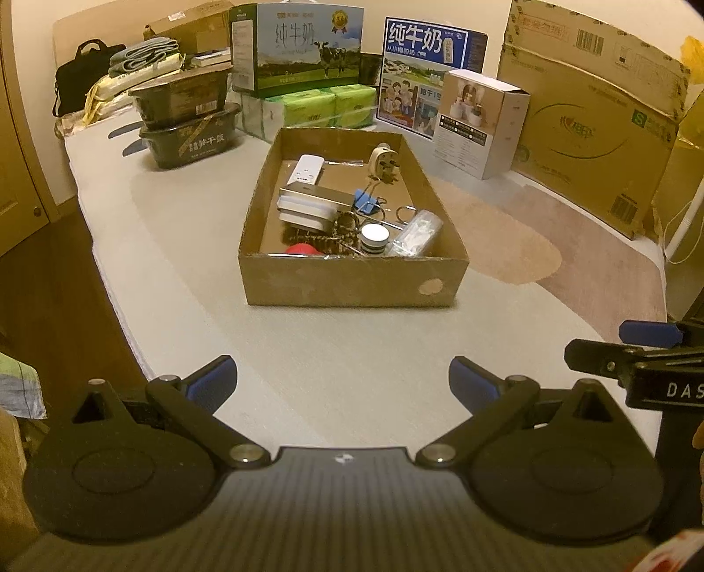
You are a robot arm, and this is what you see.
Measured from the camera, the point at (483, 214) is 479 millimetres away.
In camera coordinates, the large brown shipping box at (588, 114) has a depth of 438 millimetres.
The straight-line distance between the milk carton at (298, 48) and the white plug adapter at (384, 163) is 320 millimetres.
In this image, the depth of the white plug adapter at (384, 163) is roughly 495 millimetres.
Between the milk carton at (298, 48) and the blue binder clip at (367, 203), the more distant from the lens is the milk carton.
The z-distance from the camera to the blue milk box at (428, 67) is 594 millimetres.
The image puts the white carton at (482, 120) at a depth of 503 millimetres.
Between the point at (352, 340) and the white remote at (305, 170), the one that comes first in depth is the point at (352, 340).
